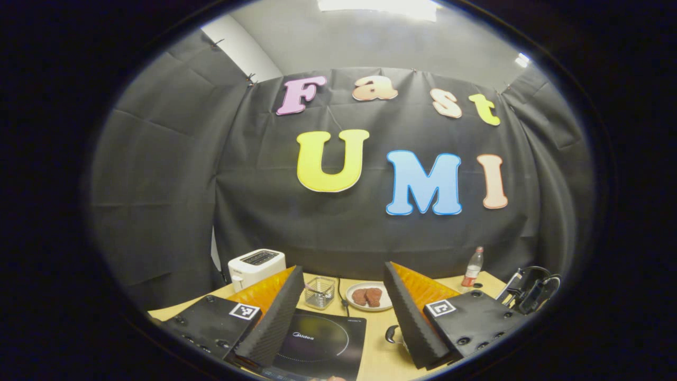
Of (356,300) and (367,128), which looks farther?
(367,128)

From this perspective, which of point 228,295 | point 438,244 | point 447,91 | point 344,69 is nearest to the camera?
point 228,295

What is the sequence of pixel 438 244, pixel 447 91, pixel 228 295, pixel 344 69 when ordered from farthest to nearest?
1. pixel 344 69
2. pixel 447 91
3. pixel 438 244
4. pixel 228 295

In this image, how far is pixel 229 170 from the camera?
83.7 centimetres

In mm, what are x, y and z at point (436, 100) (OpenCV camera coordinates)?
(572, -609, 731)

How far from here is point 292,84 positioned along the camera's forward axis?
3.097 ft

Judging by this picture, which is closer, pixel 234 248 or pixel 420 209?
pixel 420 209

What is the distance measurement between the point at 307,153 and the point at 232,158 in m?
0.482

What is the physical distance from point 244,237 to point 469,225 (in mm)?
1170

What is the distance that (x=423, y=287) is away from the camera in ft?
0.303

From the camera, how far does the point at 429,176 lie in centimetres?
70.2

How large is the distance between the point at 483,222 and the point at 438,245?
289mm

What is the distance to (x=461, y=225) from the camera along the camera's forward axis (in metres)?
0.635

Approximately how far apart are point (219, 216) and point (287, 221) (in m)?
0.463

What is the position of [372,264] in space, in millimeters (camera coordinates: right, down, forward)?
(154, 374, 702)

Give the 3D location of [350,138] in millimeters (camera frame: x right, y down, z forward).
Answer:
(55, -290, 769)

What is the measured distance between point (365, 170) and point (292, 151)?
1.239 ft

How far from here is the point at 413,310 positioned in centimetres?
6.7

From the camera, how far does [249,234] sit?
798 mm

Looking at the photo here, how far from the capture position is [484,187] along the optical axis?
2.068 ft

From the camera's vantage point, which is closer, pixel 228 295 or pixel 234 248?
pixel 228 295

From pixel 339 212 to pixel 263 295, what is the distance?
664mm

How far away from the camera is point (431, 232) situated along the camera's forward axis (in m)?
0.666
